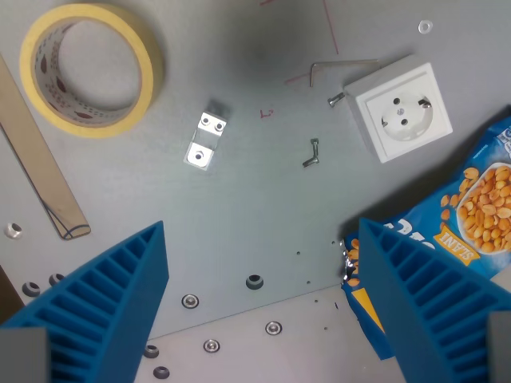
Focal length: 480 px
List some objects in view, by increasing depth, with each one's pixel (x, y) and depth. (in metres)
- yellow masking tape roll: [43, 84], 0.374 m
- white power socket: [399, 107], 0.376 m
- white plastic washer: [425, 26], 0.399 m
- metal bracket: [202, 147], 0.409 m
- blue peanut bag: [467, 219], 0.428 m
- metal screw: [189, 301], 0.495 m
- metal screw: [272, 328], 0.502 m
- metal screw: [211, 346], 0.509 m

